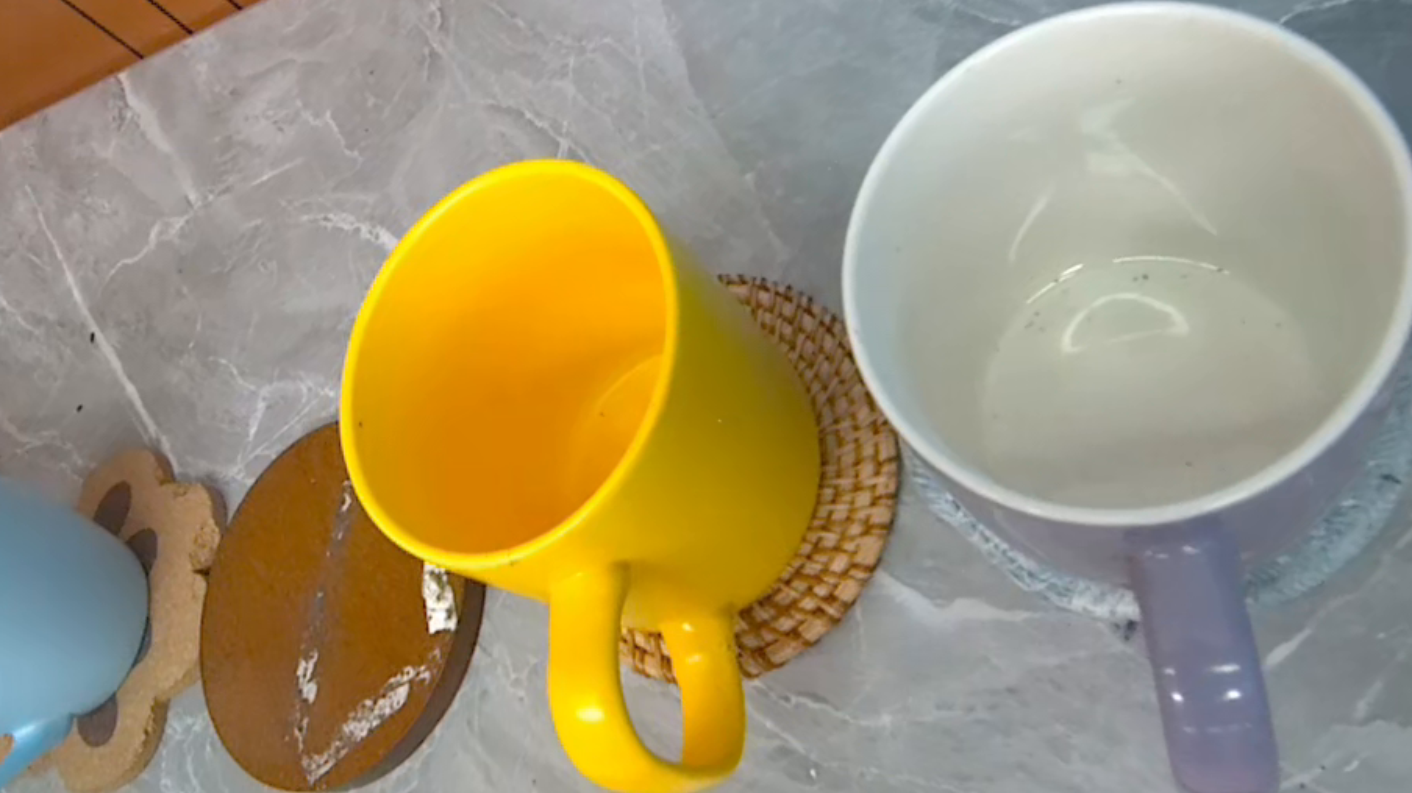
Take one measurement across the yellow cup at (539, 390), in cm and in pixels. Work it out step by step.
Actual span ≈ 11.4 cm
Edge pixels: (410, 234), (733, 625)
Span in pixels = √((733 − 410)² + (625 − 234)²) = 507 px
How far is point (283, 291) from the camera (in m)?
0.416
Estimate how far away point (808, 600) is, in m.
0.264
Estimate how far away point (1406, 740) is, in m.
0.204
